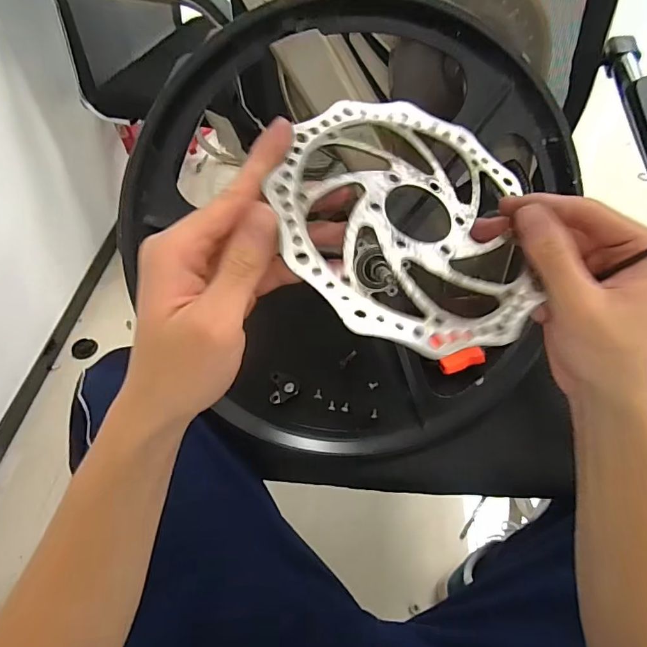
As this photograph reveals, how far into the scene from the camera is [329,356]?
53.5 cm

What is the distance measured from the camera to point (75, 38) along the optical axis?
929 millimetres

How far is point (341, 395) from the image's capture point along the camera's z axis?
51.9 cm

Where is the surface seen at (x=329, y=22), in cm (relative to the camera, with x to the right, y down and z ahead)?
(0.6, -23.5, 37.0)

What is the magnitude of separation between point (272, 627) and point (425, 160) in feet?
1.321

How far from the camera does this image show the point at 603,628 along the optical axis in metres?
0.281

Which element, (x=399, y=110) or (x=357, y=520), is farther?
(x=357, y=520)

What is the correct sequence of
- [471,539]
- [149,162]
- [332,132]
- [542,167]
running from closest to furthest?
[332,132], [149,162], [542,167], [471,539]

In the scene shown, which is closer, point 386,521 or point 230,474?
point 230,474

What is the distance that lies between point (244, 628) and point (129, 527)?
0.216 m

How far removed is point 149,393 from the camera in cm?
21.8

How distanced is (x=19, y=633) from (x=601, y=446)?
13.40 inches

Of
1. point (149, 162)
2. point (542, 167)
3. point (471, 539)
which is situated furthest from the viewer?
point (471, 539)

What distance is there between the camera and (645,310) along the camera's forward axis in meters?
0.236

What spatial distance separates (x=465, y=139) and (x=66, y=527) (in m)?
0.309

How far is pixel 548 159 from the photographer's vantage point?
1.379ft

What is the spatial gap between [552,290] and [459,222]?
2.40 inches

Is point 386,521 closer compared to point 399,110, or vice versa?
point 399,110

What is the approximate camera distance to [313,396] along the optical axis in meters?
0.516

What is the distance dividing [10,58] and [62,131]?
0.197 metres

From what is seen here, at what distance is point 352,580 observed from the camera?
80.3cm

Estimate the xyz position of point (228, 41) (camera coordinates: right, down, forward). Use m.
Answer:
(-0.070, -0.209, 0.355)

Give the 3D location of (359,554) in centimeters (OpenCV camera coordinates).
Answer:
(6.8, 41.7, 81.6)
